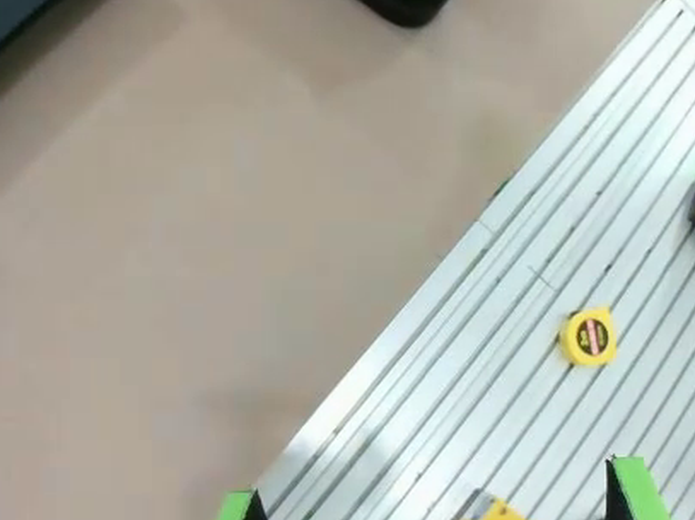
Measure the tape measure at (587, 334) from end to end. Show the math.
Physical size ~ 5.7 cm
Edge pixels: (587, 311), (587, 365)
Size in pixels = 365 - 311 = 54 px
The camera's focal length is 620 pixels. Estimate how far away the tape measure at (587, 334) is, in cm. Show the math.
Depth = focal length * physical size / size in pixels = 620 * 5.7 / 54 = 65.4 cm
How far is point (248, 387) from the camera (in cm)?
43.0
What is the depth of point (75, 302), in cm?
40.2
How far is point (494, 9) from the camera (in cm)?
52.1
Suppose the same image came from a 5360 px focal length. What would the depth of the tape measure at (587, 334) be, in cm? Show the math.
Depth = focal length * physical size / size in pixels = 5360 * 5.7 / 54 = 565.8 cm
